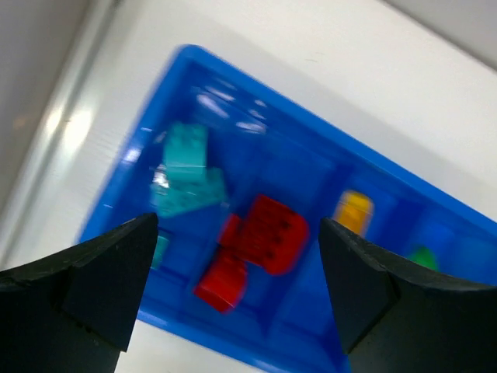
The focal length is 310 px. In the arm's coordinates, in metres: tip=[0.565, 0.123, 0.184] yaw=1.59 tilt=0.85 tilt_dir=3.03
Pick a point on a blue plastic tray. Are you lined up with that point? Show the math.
Blue plastic tray: at (273, 149)
Spot straight below the gripper: (221, 200)
Gap right in the picture ≈ 0.053 m
Gap up in the picture ≈ 0.050 m
Picture right, in the arm's axes = (cos(yaw), sin(yaw)) = (cos(1.59), sin(1.59)) = (-0.019, 1.000)
Picture up, in the arm's axes = (-sin(yaw), cos(yaw)) = (-1.000, -0.019)
Move = gap right × picture right + gap up × picture up = 0.053 × (-0.019, 1.000) + 0.050 × (-1.000, -0.019) = (-0.051, 0.052) m
Target = tip + move = (0.565, 0.123) + (-0.051, 0.052) = (0.514, 0.175) m
Distance to move = √((-0.051)² + 0.052²) = 0.073 m
Lined up (within 0.02 m)? 0.073 ≥ 0.02, so no
